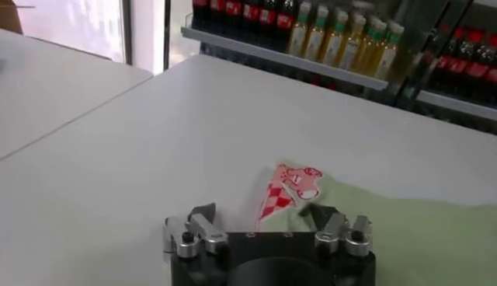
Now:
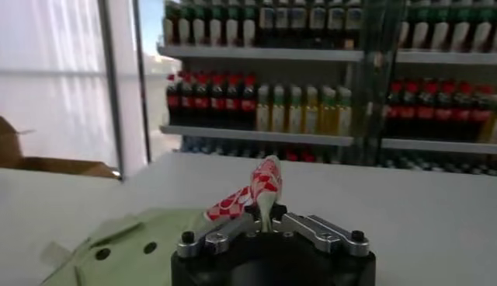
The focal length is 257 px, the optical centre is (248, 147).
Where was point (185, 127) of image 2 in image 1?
[208, 33]
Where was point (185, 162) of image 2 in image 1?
[219, 70]
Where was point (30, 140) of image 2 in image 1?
[29, 16]
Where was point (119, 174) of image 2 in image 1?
hidden
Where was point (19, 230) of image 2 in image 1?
[47, 106]
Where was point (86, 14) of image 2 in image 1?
out of view
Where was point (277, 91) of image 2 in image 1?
[321, 11]
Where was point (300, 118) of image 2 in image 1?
[339, 48]
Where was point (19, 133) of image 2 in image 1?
[16, 6]
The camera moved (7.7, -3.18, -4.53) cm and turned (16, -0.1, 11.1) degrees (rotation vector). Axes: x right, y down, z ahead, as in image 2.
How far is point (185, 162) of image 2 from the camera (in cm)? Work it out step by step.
Match in image 1: (219, 70)
Lens distortion: small
Without the rotation = (219, 70) rotated by (-16, 0.1, -11.1) degrees = (214, 150)
Disparity in x = 214 − 185 = 29 px
Pixels from centre = 214 − 248 = -34 px
Depth = (focal length × move right − pixels from centre × move ahead) ÷ disparity = (257 × 7.7 − (-34) × (-4.53)) ÷ 29 = (1978.9 − 154.02) ÷ 29 = 1824.88 ÷ 29 = 62.9 cm
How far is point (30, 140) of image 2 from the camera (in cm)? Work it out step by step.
Match in image 1: (29, 16)
Lens distortion: small
Without the rotation = (29, 16) rotated by (-16, 0.1, -11.1) degrees = (33, 136)
Disparity in y = 136 − 140 = -4 px, too small to triangulate
Depth ≈ 214.7 cm
